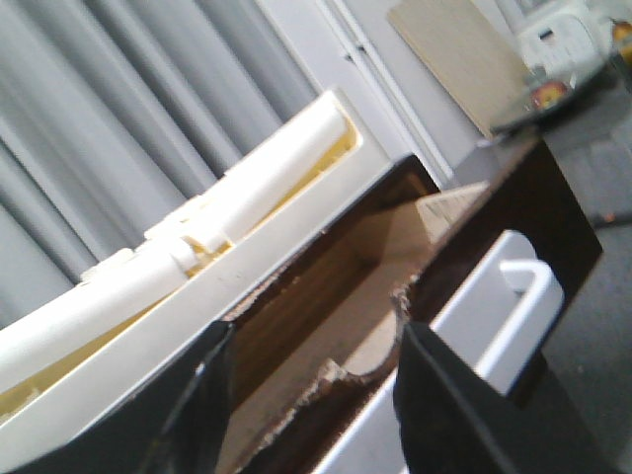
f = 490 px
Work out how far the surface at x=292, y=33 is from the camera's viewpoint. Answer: 1030 mm
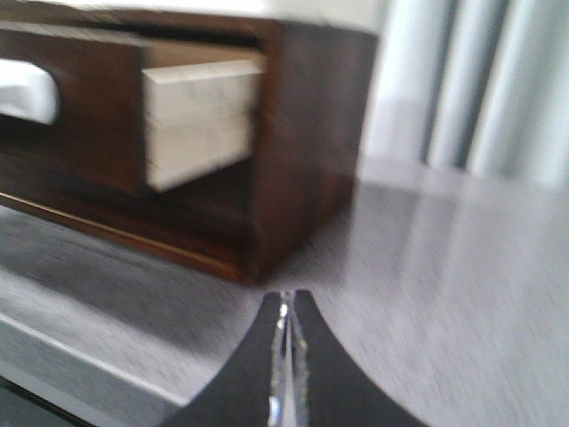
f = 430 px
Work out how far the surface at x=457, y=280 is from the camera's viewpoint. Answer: 387 mm
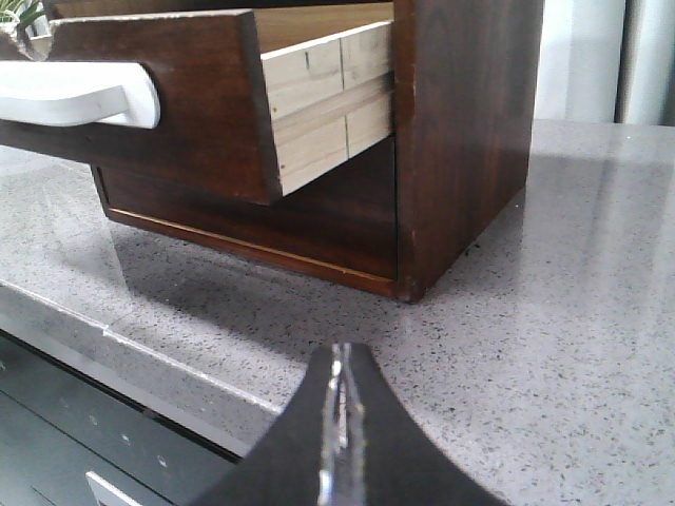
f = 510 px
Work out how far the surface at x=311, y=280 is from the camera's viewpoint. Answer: 383 mm
